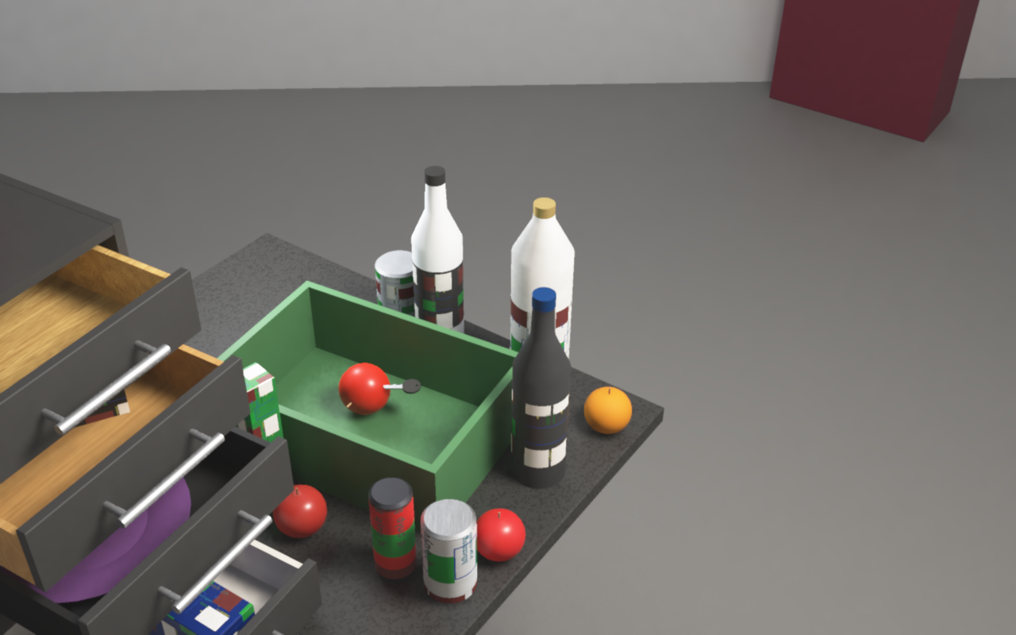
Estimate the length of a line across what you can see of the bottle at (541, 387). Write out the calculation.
True span ≈ 7.3 cm
Endpoints: (512, 387), (569, 388)
Span in the image = sqrt((569 - 512)^2 + (388 - 387)^2) = 57 px
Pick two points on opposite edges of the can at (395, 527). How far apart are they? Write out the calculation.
True span ≈ 5.0 cm
Endpoints: (372, 530), (413, 526)
Span in the image = sqrt((413 - 372)^2 + (530 - 526)^2) = 41 px
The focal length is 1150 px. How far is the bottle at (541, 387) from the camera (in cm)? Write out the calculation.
Distance = focal length * true span / span in the image = 1150 * 7.3 / 57 = 147.3 cm
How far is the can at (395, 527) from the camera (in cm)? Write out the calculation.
Distance = focal length * true span / span in the image = 1150 * 5.0 / 41 = 140.2 cm
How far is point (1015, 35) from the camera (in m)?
4.423
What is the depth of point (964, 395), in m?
3.016
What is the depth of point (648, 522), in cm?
265.2
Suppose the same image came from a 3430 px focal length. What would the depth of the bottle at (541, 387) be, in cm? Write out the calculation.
Distance = focal length * true span / span in the image = 3430 * 7.3 / 57 = 439.3 cm
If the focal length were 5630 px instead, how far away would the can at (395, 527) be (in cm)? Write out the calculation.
Distance = focal length * true span / span in the image = 5630 * 5.0 / 41 = 686.6 cm
